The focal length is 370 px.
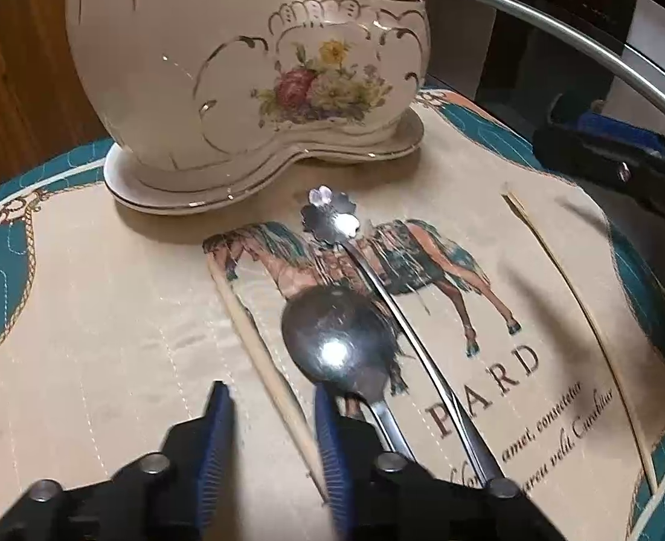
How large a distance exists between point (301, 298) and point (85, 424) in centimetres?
9.9

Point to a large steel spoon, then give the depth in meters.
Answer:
(334, 343), 0.140 meters

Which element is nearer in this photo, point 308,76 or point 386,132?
point 308,76

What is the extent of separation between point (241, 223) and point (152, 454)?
0.403 feet

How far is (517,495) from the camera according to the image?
66mm

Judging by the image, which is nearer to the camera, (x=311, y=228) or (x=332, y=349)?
(x=332, y=349)

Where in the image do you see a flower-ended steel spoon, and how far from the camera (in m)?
[328, 210], 0.184 m

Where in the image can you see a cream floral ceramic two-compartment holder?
(243, 64)

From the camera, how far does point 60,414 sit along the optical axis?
0.104 meters

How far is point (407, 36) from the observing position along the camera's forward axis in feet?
0.465

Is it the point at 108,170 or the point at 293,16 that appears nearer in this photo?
the point at 293,16

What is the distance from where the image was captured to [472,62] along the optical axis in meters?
0.482

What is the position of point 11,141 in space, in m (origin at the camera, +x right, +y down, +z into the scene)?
(-0.833, -0.383, 0.677)

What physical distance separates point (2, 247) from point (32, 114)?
0.888 meters

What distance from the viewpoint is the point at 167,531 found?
0.174ft

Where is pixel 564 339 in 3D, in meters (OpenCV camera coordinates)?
(0.115, 0.030, 0.154)

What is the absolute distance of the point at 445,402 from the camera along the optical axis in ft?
0.427

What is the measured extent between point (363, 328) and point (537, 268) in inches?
4.27

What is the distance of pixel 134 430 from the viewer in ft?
0.353

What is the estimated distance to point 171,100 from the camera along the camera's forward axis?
11.4 cm
